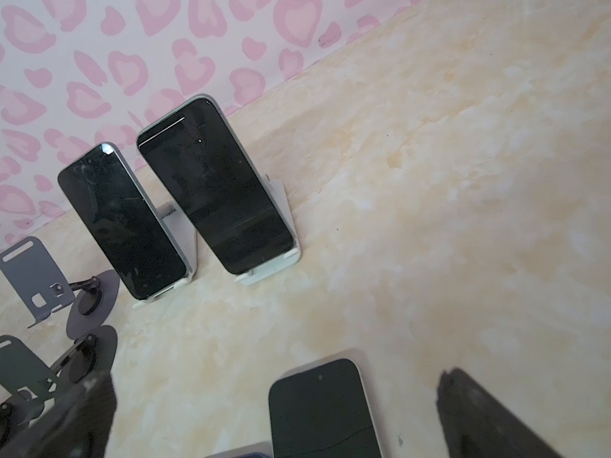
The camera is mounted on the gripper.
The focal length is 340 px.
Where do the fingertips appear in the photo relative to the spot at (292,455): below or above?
Above
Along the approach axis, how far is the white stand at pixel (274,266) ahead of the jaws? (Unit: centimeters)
Approximately 19.0 centimeters
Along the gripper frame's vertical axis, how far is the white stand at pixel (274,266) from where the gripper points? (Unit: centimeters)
Down: 10.3 centimeters
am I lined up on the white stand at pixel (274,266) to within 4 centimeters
No
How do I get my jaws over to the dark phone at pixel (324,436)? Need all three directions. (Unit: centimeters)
Right: 3.2 centimeters, down: 13.4 centimeters, forward: 6.7 centimeters
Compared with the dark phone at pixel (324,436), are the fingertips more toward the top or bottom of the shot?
Top
